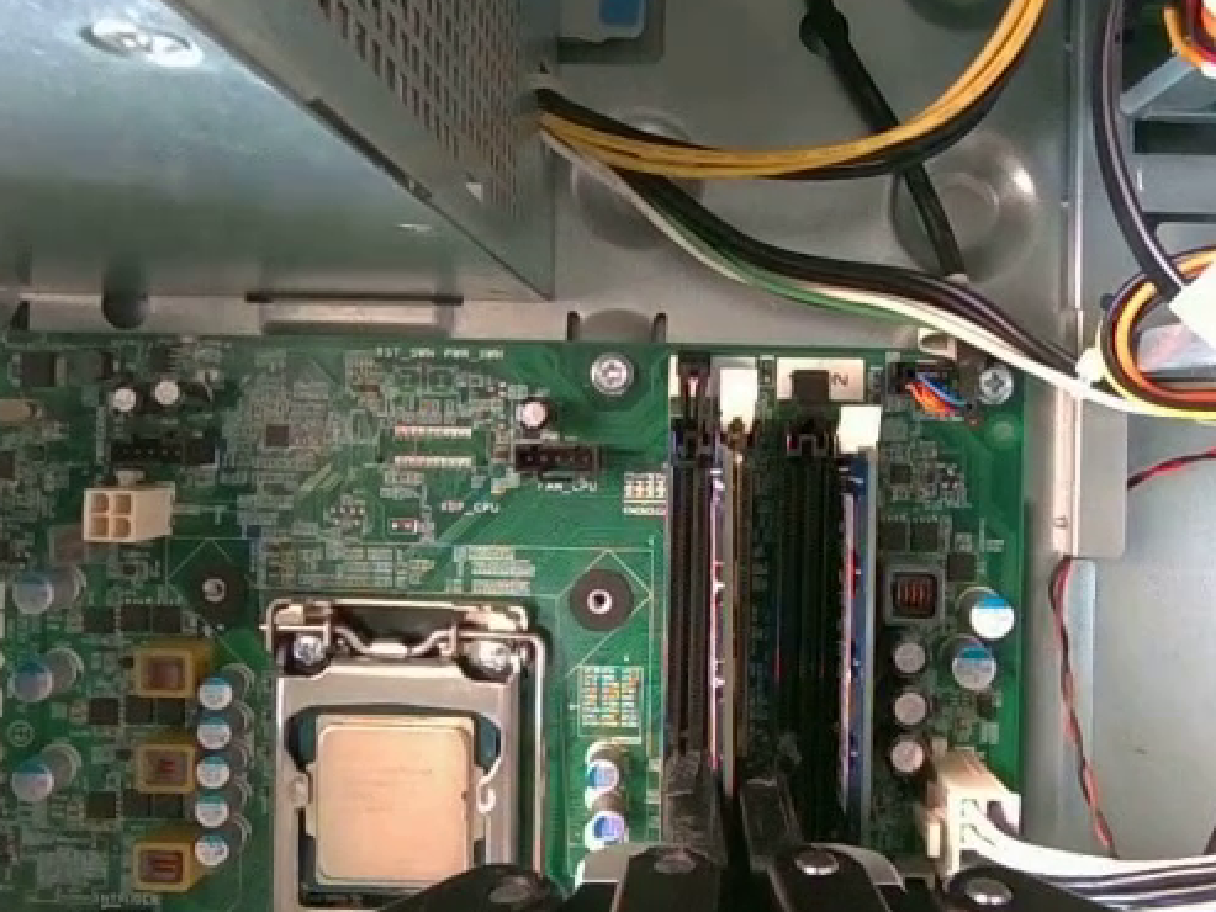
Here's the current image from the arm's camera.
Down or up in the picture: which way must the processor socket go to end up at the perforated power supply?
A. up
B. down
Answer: A
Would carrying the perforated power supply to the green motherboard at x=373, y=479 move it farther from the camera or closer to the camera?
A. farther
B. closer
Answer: A
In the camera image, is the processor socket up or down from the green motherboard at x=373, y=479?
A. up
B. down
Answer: B
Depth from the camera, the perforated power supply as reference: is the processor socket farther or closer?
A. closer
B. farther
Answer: B
